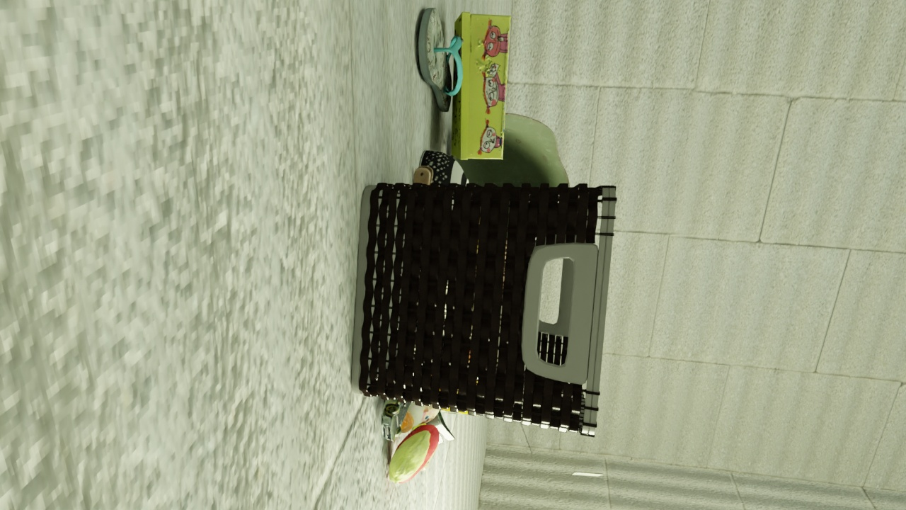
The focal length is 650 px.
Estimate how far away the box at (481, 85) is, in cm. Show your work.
Edge pixels: (482, 14), (478, 160)
Physical size ~ 23.2 cm
Size in pixels = sqrt((482 - 478)**2 + (160 - 14)**2) = 146 px
Depth = focal length * physical size / size in pixels = 650 * 23.2 / 146 = 103.3 cm
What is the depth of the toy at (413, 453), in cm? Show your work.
Edge pixels: (435, 426), (391, 481)
Physical size ~ 9.7 cm
Size in pixels = sqrt((435 - 391)**2 + (481 - 426)**2) = 70 px
Depth = focal length * physical size / size in pixels = 650 * 9.7 / 70 = 90.1 cm
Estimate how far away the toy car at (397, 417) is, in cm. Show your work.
Edge pixels: (401, 398), (386, 440)
Physical size ~ 5.6 cm
Size in pixels = sqrt((401 - 386)**2 + (440 - 398)**2) = 45 px
Depth = focal length * physical size / size in pixels = 650 * 5.6 / 45 = 80.9 cm
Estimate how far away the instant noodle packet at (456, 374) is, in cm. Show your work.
Edge pixels: (467, 339), (454, 412)
Physical size ~ 15.3 cm
Size in pixels = sqrt((467 - 454)**2 + (412 - 339)**2) = 74 px
Depth = focal length * physical size / size in pixels = 650 * 15.3 / 74 = 134.4 cm
